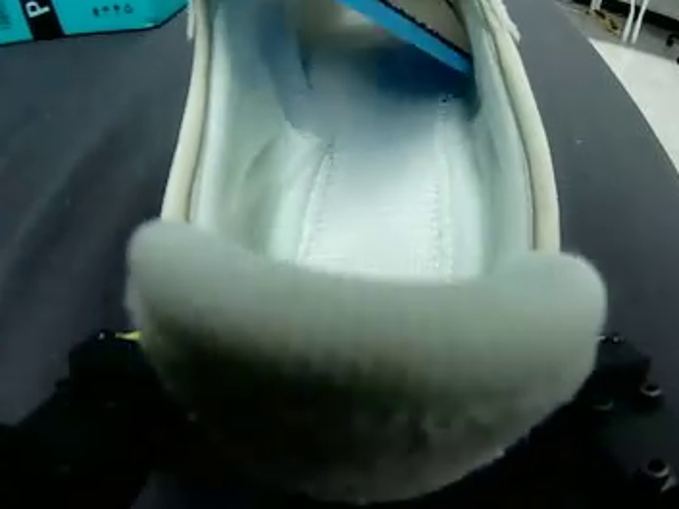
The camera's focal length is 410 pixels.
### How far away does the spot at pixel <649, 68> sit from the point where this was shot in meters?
Approximately 1.78 m

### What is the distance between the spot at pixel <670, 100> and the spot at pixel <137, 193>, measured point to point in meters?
Approximately 2.51 m

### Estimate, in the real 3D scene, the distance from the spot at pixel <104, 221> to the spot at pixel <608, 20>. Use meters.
Approximately 3.30 m

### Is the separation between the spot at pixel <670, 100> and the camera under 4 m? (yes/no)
Yes

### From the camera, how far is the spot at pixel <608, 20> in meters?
Approximately 2.12 m

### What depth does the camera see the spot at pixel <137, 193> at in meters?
Approximately 0.18 m

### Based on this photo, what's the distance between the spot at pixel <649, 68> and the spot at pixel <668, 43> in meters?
Approximately 0.76 m

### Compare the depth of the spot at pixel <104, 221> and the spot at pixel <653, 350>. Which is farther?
The spot at pixel <104, 221>

